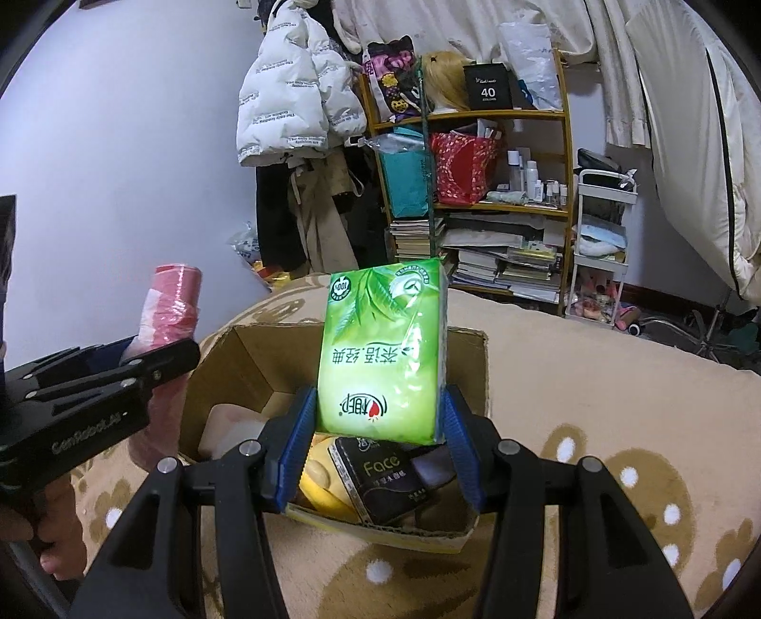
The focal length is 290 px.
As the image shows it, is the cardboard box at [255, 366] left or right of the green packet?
Left
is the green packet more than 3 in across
No
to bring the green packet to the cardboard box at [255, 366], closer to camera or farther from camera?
Farther
